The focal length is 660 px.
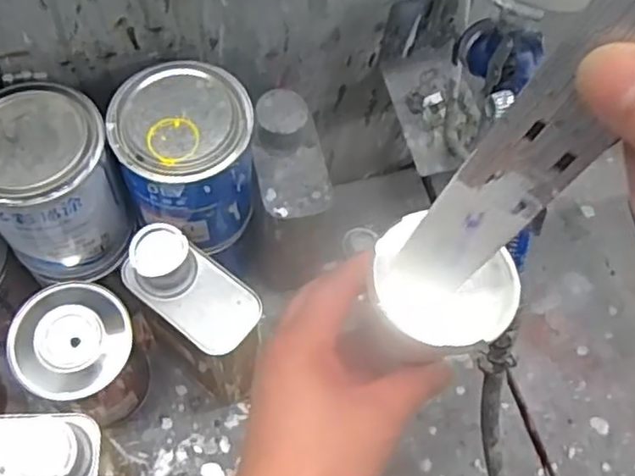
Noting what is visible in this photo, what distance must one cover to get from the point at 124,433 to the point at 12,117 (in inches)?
12.77

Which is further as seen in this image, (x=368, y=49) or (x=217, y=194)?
(x=368, y=49)

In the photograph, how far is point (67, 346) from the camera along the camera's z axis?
0.527 metres

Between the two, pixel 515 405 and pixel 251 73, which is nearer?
pixel 251 73

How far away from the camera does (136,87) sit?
1.632 feet

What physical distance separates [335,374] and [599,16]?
192mm

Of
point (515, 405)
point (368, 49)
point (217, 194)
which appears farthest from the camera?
point (515, 405)

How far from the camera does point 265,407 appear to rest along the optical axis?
304mm

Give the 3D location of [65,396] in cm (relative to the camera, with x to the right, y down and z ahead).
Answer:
(-20.4, 12.9, 52.2)

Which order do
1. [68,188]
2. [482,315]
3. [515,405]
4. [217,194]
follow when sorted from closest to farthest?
[482,315] < [68,188] < [217,194] < [515,405]

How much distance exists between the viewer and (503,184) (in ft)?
0.809

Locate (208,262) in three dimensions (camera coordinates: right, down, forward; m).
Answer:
(-0.089, 0.020, 0.535)

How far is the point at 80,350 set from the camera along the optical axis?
528mm

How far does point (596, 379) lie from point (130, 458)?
48.3 cm

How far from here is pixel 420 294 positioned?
0.986ft

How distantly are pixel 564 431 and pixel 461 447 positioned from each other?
0.105 m

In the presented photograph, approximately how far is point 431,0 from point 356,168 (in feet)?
0.724

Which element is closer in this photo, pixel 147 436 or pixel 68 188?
pixel 68 188

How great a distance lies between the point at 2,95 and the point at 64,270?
0.161m

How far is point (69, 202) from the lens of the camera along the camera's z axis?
0.468 metres

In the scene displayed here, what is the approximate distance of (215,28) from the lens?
0.513 metres

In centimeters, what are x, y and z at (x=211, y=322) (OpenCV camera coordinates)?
(-8.3, 6.6, 51.5)

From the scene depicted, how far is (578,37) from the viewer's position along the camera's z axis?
0.192 m
